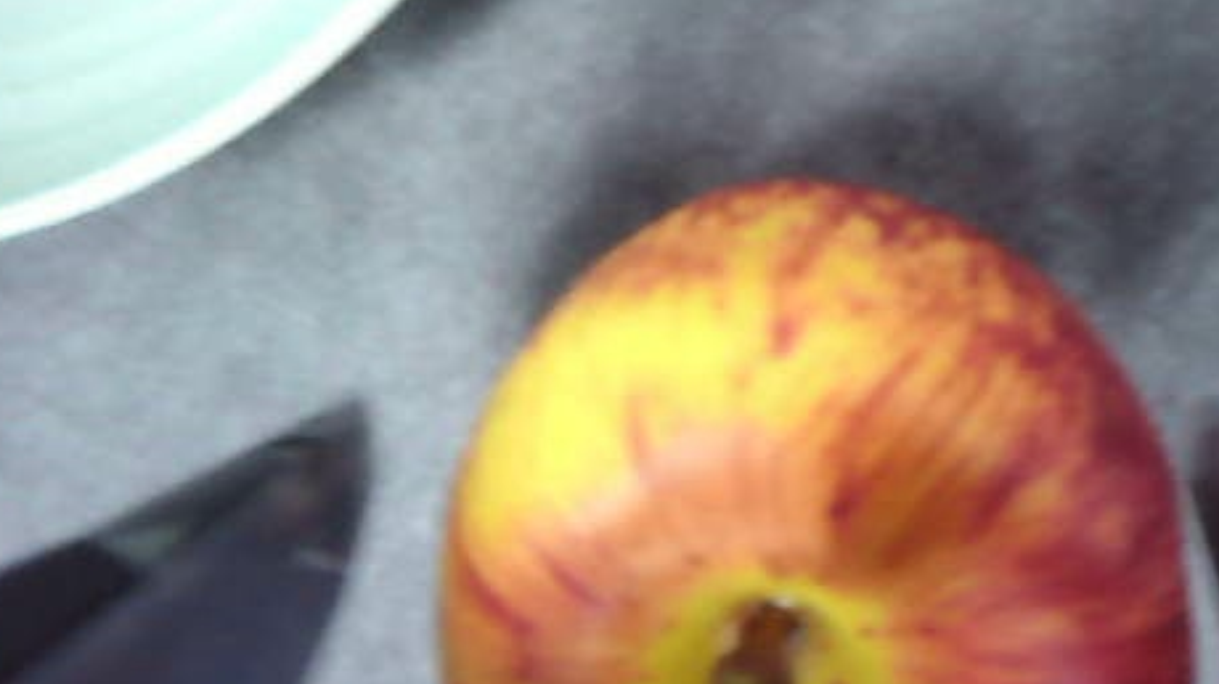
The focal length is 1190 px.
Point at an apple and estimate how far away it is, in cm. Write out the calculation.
Location: (806, 497)
Edge pixels: (451, 510), (1177, 510)
Size in the image = 1177 - 451 = 726 px
Physical size: about 6.0 cm
Distance = focal length * physical size / size in the image = 1190 * 6.0 / 726 = 9.8 cm
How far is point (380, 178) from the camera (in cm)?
15.5
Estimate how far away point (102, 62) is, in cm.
14.8
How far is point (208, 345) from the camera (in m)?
0.159
